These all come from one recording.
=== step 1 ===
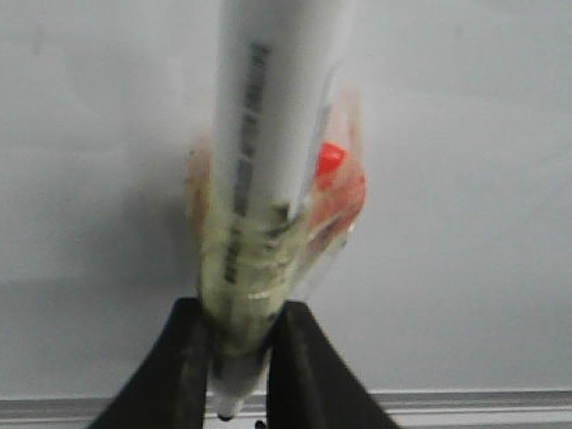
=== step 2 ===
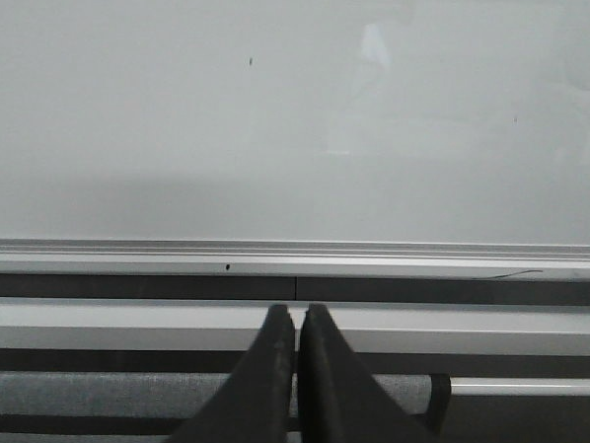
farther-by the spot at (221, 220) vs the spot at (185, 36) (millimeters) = 47
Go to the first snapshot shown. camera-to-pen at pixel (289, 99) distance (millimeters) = 93
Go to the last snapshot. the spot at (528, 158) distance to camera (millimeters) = 190
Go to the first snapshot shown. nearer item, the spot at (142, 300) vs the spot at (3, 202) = spot at (3, 202)
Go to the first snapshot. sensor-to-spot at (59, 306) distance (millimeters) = 146
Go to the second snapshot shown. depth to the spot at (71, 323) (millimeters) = 247
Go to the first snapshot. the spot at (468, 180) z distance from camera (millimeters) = 147
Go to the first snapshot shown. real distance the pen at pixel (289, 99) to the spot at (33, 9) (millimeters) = 50
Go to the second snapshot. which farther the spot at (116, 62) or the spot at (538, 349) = spot at (538, 349)
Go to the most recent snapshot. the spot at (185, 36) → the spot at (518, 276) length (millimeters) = 178
